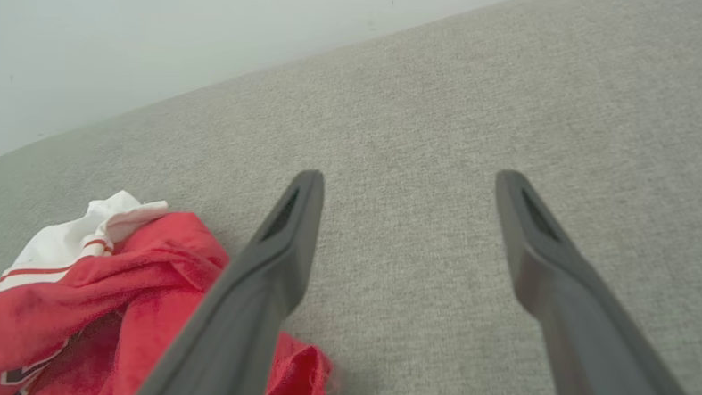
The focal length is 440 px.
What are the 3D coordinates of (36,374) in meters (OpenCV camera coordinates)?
(-0.156, 0.088, 0.238)

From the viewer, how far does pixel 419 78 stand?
1.055 feet

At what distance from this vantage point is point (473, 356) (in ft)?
0.591

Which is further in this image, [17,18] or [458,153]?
[17,18]

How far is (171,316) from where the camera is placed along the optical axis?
0.197m

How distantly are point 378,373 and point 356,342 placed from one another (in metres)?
0.018

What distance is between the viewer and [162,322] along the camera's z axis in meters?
0.197

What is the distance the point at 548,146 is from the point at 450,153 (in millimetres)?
55

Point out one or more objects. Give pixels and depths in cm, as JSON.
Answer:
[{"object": "garment", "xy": [69, 325], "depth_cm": 21.0}]

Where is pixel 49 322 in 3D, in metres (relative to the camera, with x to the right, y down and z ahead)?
(-0.132, 0.054, 0.209)

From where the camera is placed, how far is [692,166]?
18.9 centimetres

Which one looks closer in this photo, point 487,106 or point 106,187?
point 487,106

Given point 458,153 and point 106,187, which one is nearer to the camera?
point 458,153

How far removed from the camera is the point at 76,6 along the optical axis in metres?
0.612

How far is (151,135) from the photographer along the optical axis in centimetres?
43.8

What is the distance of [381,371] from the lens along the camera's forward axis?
0.631ft

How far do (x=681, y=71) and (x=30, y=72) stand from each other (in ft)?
2.785

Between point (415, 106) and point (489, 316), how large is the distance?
16.0 centimetres
